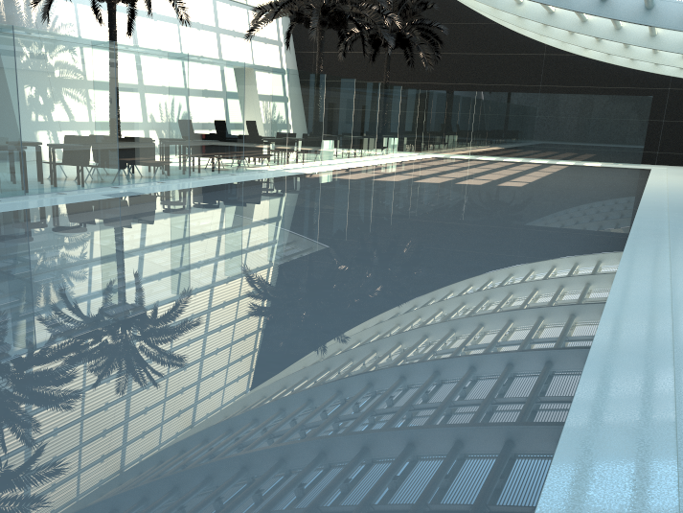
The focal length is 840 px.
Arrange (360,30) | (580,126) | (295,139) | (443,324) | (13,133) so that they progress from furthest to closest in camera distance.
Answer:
(580,126), (360,30), (295,139), (13,133), (443,324)

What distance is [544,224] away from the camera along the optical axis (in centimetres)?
1407

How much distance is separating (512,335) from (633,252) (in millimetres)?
5406

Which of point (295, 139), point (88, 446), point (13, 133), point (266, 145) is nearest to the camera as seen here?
point (88, 446)

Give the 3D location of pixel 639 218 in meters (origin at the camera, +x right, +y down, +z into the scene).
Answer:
(5.32, -0.62, 15.76)

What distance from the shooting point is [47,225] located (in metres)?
11.3

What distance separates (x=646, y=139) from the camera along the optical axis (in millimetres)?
37566

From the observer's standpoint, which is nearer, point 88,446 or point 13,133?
point 88,446

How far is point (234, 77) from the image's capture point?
70.7 feet

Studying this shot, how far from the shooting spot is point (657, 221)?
15083 mm

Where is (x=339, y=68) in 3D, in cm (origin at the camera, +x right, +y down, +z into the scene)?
(-16, -857, 4166)

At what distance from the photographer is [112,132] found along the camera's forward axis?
16.8m

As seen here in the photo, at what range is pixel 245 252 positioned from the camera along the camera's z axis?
389 inches

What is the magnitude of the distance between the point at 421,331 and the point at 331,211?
27.2ft

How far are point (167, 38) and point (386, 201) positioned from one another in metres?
17.4

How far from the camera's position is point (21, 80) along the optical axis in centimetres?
1433

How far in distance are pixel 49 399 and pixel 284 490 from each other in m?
1.71

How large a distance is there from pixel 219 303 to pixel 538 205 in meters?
11.4

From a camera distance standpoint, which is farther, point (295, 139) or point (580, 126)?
point (580, 126)

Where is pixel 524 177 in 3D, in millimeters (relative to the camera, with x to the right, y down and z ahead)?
(5366, -2213, 25968)

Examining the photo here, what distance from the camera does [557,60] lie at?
38407 mm

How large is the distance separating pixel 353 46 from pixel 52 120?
90.9ft

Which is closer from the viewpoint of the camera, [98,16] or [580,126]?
[98,16]
